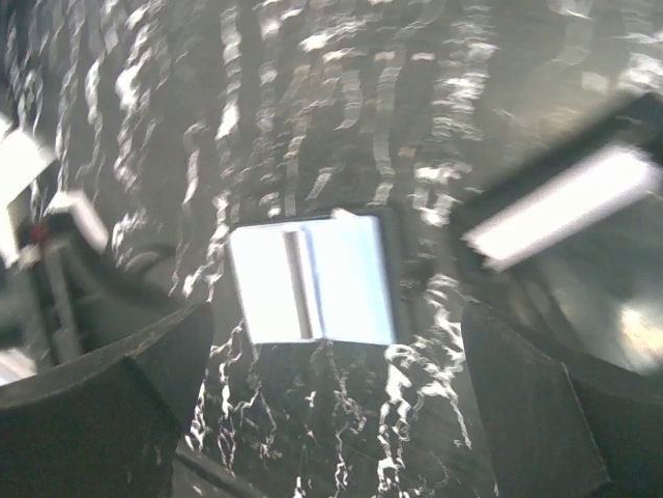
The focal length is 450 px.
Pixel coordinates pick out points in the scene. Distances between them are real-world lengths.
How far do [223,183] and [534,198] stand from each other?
259 mm

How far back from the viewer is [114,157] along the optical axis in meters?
0.45

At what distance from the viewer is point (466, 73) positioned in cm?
27.7

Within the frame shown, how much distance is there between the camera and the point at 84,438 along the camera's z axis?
74 mm

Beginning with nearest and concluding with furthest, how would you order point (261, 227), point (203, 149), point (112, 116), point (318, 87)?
1. point (318, 87)
2. point (261, 227)
3. point (203, 149)
4. point (112, 116)

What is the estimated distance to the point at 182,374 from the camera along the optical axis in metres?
0.12

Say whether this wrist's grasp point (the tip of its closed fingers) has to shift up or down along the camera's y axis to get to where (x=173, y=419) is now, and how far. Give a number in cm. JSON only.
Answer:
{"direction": "down", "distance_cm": 2.2}

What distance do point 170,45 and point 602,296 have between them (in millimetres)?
385

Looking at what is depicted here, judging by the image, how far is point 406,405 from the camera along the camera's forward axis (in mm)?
343

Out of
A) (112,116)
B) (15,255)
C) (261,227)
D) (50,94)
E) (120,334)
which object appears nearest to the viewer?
(15,255)

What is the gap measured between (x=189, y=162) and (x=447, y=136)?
9.18 inches

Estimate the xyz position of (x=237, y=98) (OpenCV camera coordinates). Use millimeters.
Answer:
(-76, -122, 366)

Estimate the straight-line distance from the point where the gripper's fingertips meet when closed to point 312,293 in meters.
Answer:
0.20

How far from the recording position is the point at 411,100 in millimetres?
297

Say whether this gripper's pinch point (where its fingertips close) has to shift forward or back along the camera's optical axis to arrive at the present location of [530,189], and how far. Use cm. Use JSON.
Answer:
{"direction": "forward", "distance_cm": 7.9}

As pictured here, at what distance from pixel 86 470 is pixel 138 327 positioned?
22.9 cm

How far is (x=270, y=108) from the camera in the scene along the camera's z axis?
0.35 meters

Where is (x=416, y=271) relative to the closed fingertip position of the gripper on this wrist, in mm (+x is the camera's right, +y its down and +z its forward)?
(59, -5, 169)

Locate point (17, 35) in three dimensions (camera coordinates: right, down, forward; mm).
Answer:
(-342, -232, 495)

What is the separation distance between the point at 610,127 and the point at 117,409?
0.771 feet

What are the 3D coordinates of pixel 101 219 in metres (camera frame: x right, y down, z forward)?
(-0.246, -0.032, 0.485)

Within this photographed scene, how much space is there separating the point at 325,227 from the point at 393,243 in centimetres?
5.0

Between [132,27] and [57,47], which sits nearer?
[132,27]

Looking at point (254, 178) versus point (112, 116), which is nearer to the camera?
point (254, 178)

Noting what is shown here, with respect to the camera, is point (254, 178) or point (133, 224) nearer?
point (254, 178)

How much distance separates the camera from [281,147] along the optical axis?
13.95 inches

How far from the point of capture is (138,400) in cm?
9.4
